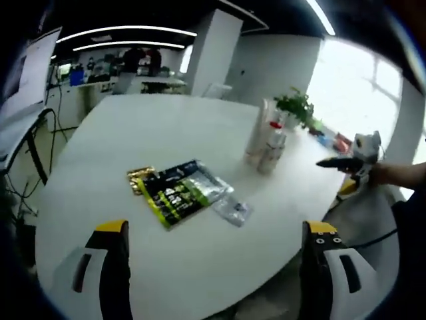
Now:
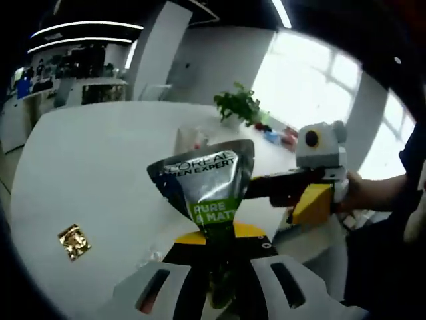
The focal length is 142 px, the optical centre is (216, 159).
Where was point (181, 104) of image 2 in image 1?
[242, 104]
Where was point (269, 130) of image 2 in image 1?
[322, 134]
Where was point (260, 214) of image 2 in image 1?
[316, 191]
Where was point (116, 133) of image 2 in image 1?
[189, 115]
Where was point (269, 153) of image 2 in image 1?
[323, 153]
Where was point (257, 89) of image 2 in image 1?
[310, 97]
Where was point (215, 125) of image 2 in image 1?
hidden
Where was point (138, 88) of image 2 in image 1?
[197, 90]
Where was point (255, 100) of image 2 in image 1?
[310, 104]
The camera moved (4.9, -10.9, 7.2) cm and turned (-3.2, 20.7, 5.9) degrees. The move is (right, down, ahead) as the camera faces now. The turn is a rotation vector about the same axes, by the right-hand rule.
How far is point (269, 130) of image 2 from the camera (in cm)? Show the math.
In image 1: (322, 134)
Lens distortion: too large to triangulate
Depth: about 136.1 cm
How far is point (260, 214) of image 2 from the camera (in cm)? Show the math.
In image 1: (316, 191)
Lens distortion: too large to triangulate
Depth: about 38.8 cm
